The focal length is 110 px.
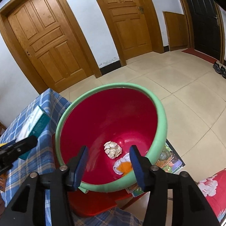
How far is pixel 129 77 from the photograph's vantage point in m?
1.323

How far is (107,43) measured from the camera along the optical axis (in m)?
1.287

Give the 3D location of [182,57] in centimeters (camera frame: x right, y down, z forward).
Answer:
(124.1, -100.5, 141.0)

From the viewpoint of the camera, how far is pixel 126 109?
309 mm

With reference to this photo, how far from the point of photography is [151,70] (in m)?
1.313

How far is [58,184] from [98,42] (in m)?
1.580

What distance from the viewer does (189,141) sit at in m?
0.581

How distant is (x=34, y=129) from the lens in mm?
125

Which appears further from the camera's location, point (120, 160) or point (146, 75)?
point (146, 75)

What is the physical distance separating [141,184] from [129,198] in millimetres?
492

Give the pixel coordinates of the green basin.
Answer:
[159,111]

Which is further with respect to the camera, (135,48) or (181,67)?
(135,48)

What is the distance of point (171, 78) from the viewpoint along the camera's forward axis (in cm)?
108.4

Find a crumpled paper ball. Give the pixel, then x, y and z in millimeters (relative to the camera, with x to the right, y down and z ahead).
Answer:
(113, 149), at (1, 133, 375)

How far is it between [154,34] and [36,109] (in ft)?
7.153

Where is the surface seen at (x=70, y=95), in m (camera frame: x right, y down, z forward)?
(-0.637, -0.274, 1.490)

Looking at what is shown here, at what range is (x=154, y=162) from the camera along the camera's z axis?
119 millimetres

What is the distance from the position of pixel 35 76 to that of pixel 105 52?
1092mm

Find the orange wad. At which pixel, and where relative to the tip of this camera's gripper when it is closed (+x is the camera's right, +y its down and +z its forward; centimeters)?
(125, 166), offset (4.5, 12.0, 17.3)

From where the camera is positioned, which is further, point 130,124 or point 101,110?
point 130,124
